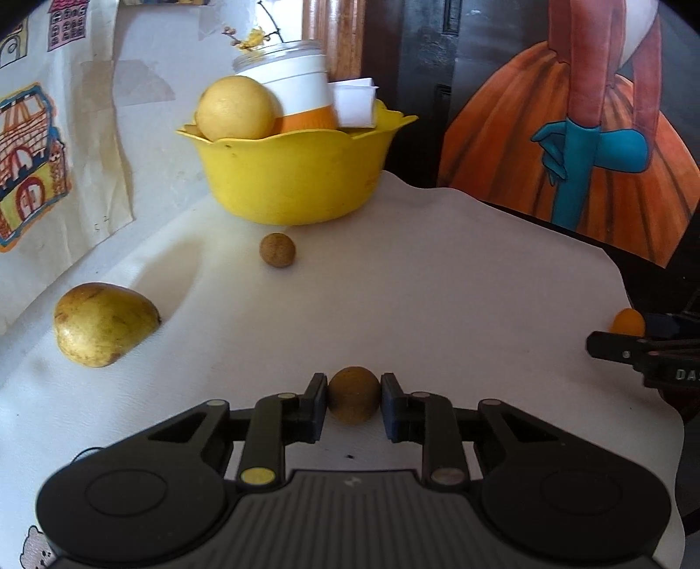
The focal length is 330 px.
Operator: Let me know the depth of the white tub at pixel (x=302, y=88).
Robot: About 216 millimeters.
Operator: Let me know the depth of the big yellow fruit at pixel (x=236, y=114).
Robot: About 182 millimeters.
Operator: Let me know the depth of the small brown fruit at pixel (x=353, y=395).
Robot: About 135 millimeters.
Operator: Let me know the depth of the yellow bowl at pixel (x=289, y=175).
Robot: About 224 millimeters.
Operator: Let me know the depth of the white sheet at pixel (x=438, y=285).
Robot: About 242 millimeters.
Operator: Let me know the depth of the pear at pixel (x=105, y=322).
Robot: About 146 millimeters.
